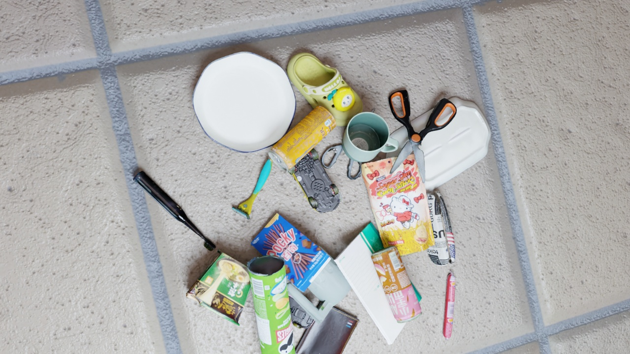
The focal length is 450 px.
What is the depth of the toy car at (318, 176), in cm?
95.1
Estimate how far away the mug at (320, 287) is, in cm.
91.7
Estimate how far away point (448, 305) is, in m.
1.001
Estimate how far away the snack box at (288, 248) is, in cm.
89.7
